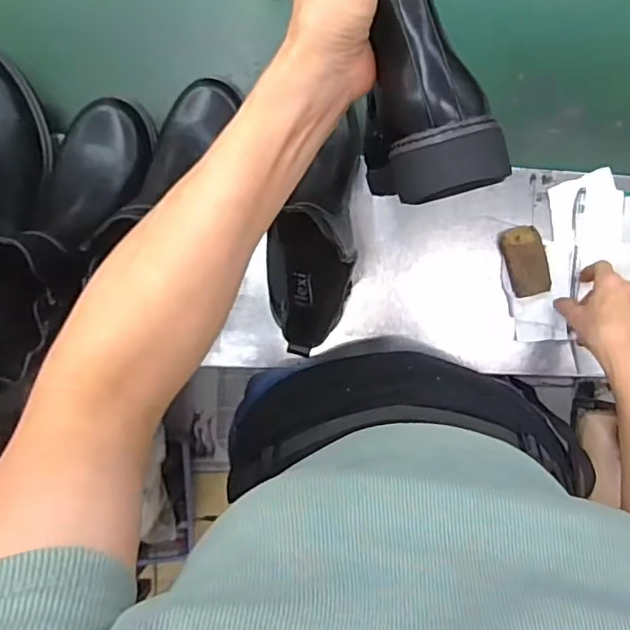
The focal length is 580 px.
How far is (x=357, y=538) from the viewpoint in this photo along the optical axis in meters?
0.25

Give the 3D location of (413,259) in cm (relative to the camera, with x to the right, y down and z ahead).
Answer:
(11.1, -6.1, 62.7)

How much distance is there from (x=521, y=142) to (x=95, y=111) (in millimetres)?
434

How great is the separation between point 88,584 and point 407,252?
18.25 inches

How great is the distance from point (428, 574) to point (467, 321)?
0.42 metres

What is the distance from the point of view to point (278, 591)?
22.0 centimetres

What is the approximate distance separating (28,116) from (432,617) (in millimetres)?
595

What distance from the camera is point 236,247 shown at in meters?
0.35

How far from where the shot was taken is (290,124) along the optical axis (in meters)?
0.33

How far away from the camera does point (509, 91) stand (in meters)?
0.63

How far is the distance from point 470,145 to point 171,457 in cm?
104.4

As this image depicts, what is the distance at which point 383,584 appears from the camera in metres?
0.23

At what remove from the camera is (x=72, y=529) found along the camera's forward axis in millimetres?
261

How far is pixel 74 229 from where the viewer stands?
1.818ft

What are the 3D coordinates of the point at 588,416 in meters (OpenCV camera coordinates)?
(0.344, 0.127, 0.672)

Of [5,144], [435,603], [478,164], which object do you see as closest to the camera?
[435,603]

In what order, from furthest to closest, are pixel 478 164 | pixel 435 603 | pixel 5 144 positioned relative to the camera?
pixel 5 144
pixel 478 164
pixel 435 603

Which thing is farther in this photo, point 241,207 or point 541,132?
point 541,132

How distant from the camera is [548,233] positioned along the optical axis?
1.971 feet

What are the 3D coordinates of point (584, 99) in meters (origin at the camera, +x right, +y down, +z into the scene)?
(0.314, -0.251, 0.624)

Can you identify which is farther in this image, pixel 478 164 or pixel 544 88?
pixel 544 88

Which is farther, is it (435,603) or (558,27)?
(558,27)

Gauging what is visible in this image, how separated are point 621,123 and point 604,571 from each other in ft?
1.86
